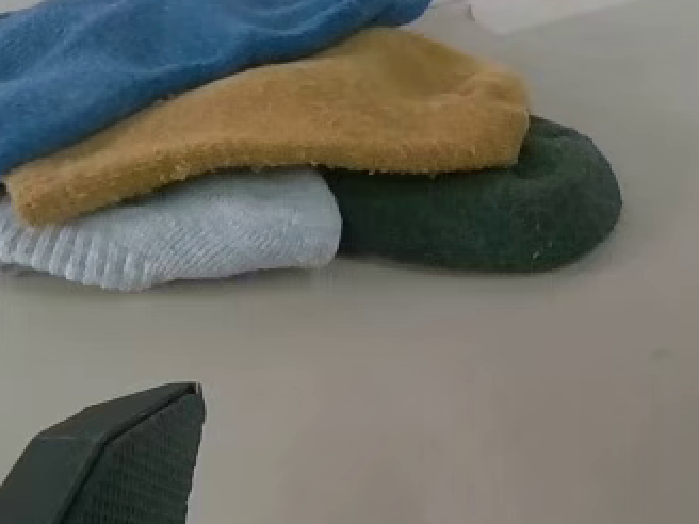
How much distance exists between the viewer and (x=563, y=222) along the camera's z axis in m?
0.220

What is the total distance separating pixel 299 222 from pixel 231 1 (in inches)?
4.21

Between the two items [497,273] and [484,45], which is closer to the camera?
[497,273]

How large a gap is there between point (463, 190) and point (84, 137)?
10.4cm

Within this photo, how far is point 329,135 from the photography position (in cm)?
22.3

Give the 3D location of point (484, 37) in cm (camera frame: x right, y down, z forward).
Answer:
(5.3, -8.6, 33.2)

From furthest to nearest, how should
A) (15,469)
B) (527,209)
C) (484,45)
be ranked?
(484,45)
(527,209)
(15,469)

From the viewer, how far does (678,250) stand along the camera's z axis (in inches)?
8.90

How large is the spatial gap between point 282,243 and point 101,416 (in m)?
0.134

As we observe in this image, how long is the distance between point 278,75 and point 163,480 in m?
0.171

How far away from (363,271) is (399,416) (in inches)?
2.02

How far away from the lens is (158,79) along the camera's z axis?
0.245 m

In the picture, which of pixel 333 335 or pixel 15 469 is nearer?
pixel 15 469

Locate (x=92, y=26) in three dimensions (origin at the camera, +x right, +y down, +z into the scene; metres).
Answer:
(-0.078, -0.071, 0.270)

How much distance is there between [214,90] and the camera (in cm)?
23.7

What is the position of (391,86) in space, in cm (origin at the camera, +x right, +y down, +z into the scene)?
(1.2, -5.0, 24.6)

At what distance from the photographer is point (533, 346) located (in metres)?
0.201

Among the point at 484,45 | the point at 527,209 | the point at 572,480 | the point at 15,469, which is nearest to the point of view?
the point at 15,469

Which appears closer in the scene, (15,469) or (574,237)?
(15,469)

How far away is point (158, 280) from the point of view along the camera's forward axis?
8.83 inches

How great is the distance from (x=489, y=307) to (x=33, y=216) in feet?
0.385

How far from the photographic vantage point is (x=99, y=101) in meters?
0.239

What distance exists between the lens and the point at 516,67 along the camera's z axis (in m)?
0.312
